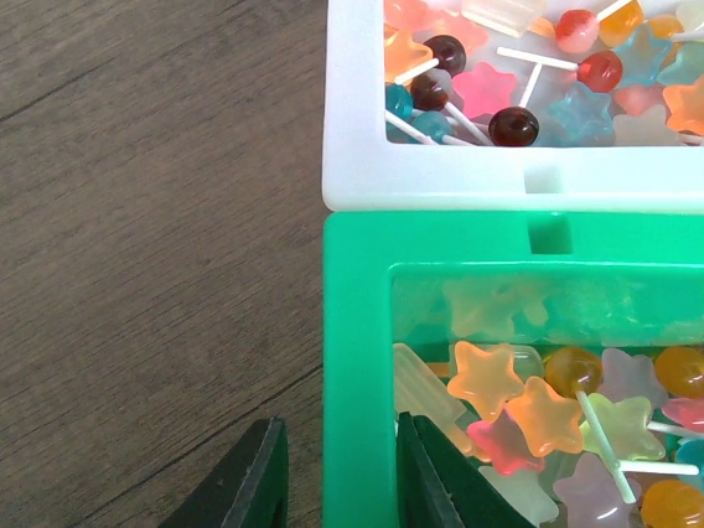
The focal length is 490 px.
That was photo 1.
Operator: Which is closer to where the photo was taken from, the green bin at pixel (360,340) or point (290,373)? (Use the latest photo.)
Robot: green bin at pixel (360,340)
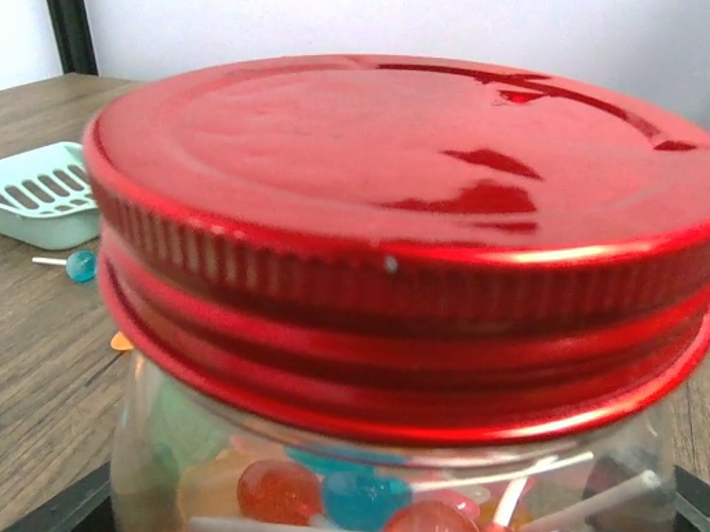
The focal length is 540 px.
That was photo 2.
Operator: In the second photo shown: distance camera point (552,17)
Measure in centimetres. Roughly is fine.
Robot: 50
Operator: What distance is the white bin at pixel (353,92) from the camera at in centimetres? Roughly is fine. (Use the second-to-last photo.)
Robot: 9
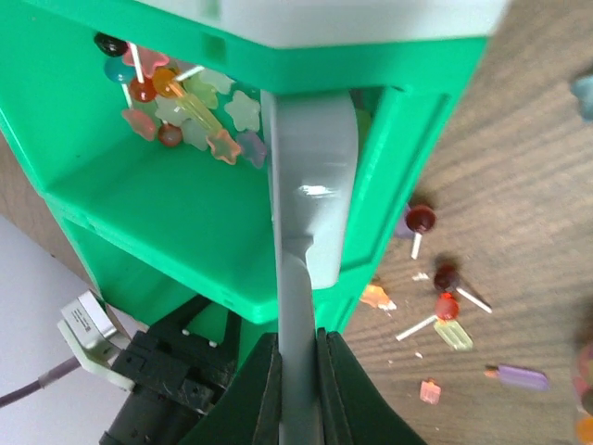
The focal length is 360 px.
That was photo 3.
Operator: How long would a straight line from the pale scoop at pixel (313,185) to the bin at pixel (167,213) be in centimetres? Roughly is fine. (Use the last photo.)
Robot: 11
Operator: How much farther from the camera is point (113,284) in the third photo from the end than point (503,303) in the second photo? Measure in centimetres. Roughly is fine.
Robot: 11
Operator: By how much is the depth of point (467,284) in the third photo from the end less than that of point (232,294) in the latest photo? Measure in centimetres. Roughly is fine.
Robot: 7
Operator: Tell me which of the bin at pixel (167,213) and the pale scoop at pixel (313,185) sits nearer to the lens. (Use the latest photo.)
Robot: pale scoop
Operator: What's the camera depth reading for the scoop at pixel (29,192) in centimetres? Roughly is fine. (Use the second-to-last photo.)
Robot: 33
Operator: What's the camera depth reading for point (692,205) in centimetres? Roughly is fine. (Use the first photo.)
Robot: 8
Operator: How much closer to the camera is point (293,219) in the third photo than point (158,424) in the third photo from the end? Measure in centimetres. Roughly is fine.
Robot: 4
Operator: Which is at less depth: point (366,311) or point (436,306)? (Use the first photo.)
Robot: point (366,311)
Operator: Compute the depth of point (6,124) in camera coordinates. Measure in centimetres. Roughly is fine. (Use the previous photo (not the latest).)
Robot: 46
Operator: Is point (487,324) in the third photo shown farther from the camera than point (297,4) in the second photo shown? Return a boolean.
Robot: False
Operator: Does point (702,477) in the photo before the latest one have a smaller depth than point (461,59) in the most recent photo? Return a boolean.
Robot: False
